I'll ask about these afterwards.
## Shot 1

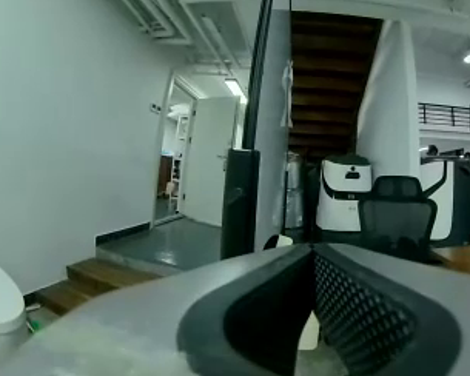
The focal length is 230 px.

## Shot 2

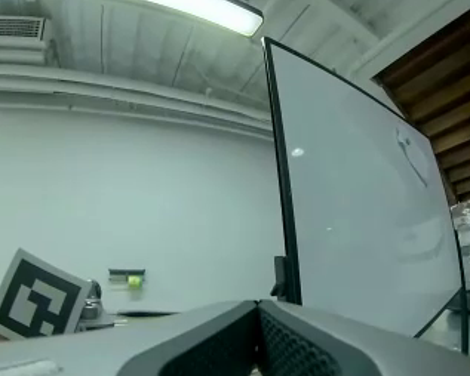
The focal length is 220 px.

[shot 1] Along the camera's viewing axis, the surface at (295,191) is 8.3 feet out.
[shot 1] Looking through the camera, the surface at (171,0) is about 6.2 feet away.
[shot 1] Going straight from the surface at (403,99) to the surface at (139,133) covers 9.4 feet.
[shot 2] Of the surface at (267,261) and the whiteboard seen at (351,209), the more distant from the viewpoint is the surface at (267,261).
